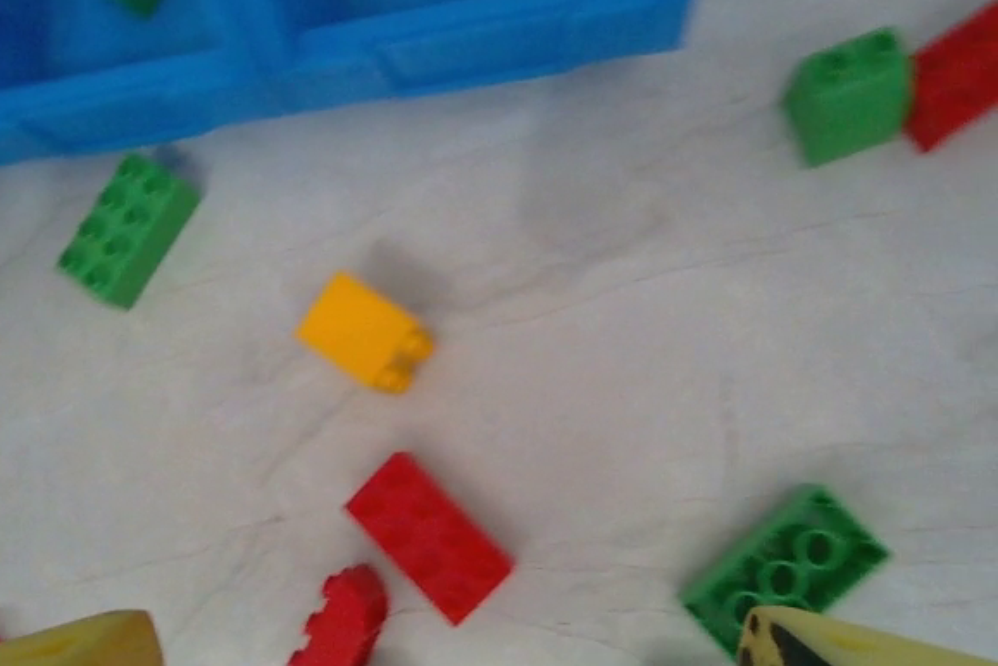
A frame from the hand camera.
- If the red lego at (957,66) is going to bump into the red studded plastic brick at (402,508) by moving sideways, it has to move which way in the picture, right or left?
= left
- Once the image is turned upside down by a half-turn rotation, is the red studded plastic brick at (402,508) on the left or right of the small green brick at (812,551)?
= right
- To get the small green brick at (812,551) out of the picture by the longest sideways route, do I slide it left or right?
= left
